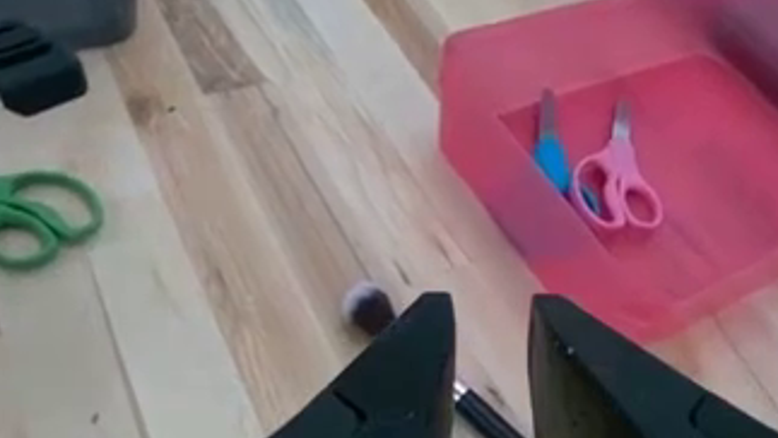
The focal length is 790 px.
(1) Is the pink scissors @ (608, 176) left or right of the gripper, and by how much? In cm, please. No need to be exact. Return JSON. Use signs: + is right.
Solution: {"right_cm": 10}
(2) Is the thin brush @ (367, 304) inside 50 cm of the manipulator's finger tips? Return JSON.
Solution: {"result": true}
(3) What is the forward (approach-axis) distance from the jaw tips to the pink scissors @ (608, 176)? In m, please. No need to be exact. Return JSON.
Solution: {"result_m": 0.33}
